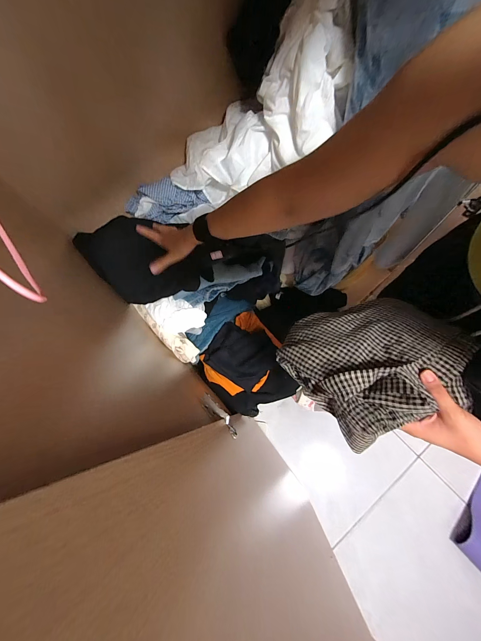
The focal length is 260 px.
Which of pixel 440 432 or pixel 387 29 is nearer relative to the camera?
pixel 440 432

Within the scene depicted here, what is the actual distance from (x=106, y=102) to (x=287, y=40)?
0.41 metres

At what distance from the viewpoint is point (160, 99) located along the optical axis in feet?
1.99

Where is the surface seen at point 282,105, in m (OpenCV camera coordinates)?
(0.085, -0.446, 0.535)

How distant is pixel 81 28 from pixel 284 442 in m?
1.36

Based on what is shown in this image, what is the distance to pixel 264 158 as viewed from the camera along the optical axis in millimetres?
606

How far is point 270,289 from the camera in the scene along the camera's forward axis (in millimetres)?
822

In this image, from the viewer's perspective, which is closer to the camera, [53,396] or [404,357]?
[404,357]

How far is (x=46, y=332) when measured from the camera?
0.54 metres

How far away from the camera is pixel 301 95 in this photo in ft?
1.60

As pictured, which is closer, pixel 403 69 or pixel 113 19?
pixel 403 69

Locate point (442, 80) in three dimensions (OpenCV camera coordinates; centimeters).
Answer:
(13.7, -16.3, 17.8)

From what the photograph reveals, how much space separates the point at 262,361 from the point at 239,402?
15.7 centimetres

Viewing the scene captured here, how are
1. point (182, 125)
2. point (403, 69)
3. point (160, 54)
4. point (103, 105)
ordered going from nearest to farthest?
point (403, 69) → point (160, 54) → point (103, 105) → point (182, 125)

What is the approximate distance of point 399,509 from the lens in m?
1.10

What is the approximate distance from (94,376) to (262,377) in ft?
1.44

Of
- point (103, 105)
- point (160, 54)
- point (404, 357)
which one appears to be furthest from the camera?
point (103, 105)

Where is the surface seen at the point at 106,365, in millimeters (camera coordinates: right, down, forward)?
(-291, 97, 561)

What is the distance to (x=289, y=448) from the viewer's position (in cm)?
115.1

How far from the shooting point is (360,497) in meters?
1.10

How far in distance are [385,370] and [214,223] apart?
1.150 ft

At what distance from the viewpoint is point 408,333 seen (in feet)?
1.20

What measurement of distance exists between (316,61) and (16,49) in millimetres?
563
